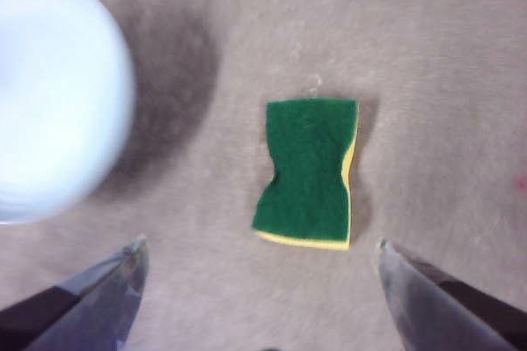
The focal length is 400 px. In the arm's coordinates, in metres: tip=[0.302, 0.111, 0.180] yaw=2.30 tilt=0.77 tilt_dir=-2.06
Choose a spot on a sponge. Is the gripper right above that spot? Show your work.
Sponge: at (303, 209)
Spot straight below the gripper: (341, 294)
Gap right in the image ≈ -0.016 m
Gap up in the image ≈ 0.052 m
Image right, in the arm's axes = (cos(yaw), sin(yaw)) = (cos(2.30), sin(2.30)) = (-0.666, 0.746)
Image up, in the arm's axes = (-sin(yaw), cos(yaw)) = (-0.746, -0.666)
Move = gap right × image right + gap up × image up = -0.016 × (-0.666, 0.746) + 0.052 × (-0.746, -0.666) = (-0.028, -0.047) m
Target = tip + move = (0.302, 0.111) + (-0.028, -0.047) = (0.274, 0.064) m
Length of the move = √((-0.028)² + (-0.047)²) = 0.055 m
Lined up (within 0.02 m)? 0.055 ≥ 0.02, so no
